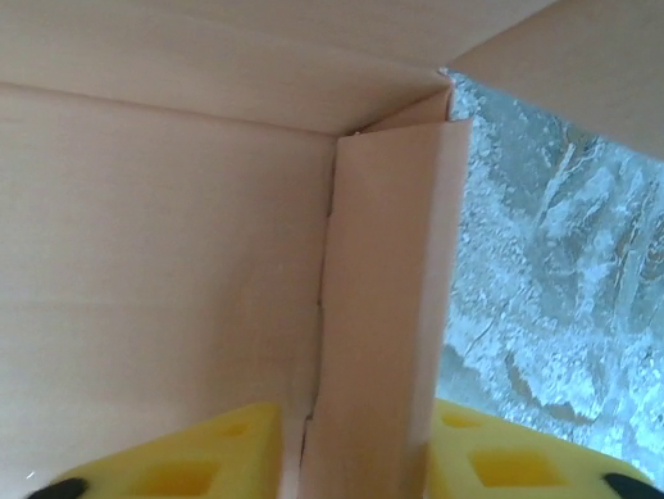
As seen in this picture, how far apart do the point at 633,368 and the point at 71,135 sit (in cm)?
15.9

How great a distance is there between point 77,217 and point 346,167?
0.169ft

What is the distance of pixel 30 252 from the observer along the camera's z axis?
0.298ft

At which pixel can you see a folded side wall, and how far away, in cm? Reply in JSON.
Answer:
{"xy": [376, 312], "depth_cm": 8.6}

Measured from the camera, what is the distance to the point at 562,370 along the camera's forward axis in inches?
5.43

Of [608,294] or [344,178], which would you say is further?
[608,294]

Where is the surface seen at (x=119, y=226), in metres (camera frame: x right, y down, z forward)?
(-0.040, -0.004, 0.095)

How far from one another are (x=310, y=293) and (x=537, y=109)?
0.073 m

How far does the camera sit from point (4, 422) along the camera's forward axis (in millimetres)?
93

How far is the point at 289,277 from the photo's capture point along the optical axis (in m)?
0.108

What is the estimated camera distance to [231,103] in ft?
0.299

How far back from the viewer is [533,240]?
0.128 metres

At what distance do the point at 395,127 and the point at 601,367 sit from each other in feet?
0.334

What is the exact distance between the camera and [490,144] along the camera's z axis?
0.393ft

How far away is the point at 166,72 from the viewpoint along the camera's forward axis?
0.262ft

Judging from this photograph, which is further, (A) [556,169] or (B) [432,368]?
(A) [556,169]

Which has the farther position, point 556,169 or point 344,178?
point 556,169

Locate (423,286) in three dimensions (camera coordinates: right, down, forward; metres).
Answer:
(0.013, 0.005, 0.072)
